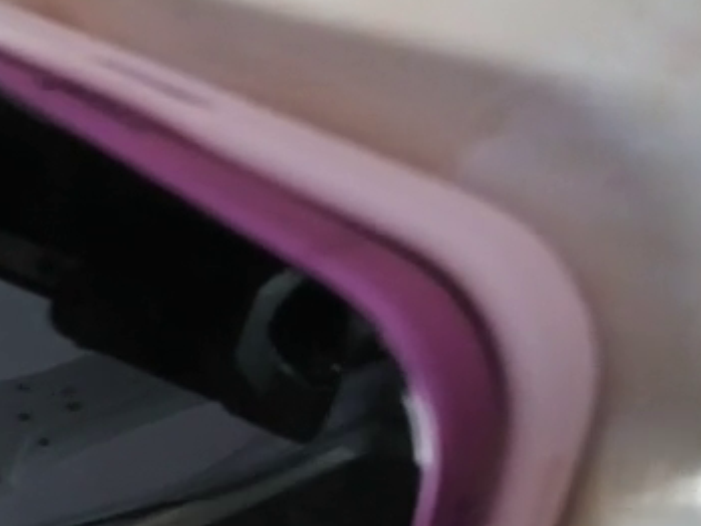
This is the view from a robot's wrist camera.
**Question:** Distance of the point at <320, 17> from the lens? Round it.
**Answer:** ~4in

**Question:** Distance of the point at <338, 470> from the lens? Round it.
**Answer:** ~3in

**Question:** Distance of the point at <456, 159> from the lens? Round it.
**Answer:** ~4in

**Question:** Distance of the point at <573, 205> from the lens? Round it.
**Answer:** ~3in

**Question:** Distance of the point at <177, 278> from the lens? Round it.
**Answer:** ~4in

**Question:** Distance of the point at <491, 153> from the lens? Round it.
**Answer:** ~3in

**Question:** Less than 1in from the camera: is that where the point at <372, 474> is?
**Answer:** no

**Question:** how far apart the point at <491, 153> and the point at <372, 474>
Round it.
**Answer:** ~1in

